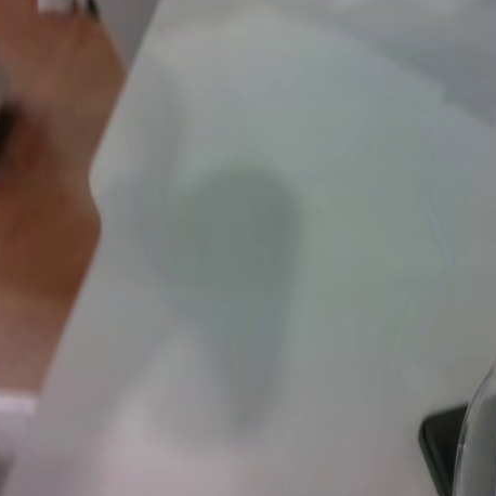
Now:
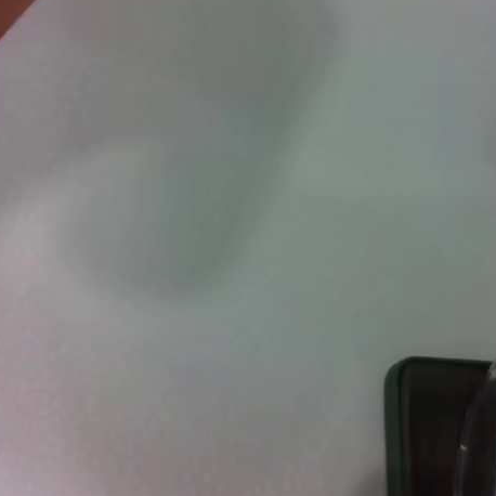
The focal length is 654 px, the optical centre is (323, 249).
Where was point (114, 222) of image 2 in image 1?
[192, 388]
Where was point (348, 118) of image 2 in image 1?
[332, 244]
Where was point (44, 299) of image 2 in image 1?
[163, 461]
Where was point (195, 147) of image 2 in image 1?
[230, 311]
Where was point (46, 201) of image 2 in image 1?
[142, 392]
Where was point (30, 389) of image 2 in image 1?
out of view
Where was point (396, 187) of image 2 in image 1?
[386, 280]
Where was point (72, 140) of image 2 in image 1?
[146, 341]
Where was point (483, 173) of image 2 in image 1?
[449, 242]
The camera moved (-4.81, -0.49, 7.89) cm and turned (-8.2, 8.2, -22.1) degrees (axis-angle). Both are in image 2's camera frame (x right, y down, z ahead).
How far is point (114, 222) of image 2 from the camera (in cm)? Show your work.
Same point in image 1: (192, 388)
Lens distortion: small
Corrected for the turn = (192, 388) rotated by (8.2, -8.2, 22.1) degrees = (69, 219)
Disparity in x = 69 - 114 = -45 px
Pixels from centre = 69 - 323 = -254 px
Depth = (focal length · move right - pixels from centre · move ahead) / disparity = (654 · (-4.81) - (-254) · 7.89) / (-45) = (-3145.74 - (-2004.06)) / (-45) = -1141.68 / (-45) = 25.4 cm
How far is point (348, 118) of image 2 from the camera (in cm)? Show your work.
Same point in image 1: (332, 244)
Lens distortion: small
Corrected for the turn = (332, 244) rotated by (8.2, -8.2, 22.1) degrees = (259, 137)
Disparity in x = 259 - 348 = -89 px
Pixels from centre = 259 - 323 = -64 px
Depth = (focal length · move right - pixels from centre · move ahead) / disparity = (654 · (-4.81) - (-64) · 7.89) / (-89) = (-3145.74 - (-504.96)) / (-89) = -2640.78 / (-89) = 29.7 cm
